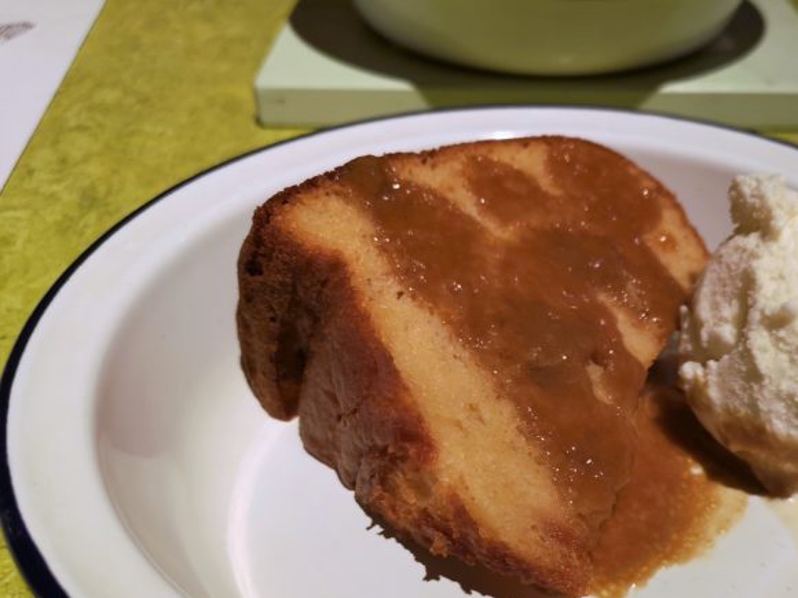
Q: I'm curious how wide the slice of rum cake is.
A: 3.0 inches
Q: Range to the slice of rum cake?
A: 9.0 inches
